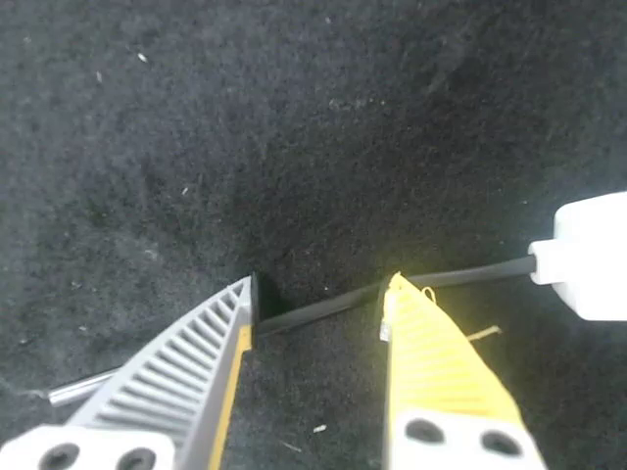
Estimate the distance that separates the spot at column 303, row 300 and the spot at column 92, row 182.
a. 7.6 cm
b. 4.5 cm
a. 7.6 cm
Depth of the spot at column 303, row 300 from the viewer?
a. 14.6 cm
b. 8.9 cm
a. 14.6 cm
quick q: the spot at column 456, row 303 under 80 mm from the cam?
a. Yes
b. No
b. No
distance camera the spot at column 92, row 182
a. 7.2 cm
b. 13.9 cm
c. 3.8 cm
b. 13.9 cm
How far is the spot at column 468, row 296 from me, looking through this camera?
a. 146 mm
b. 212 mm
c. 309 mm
a. 146 mm
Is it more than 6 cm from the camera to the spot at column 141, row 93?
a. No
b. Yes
b. Yes
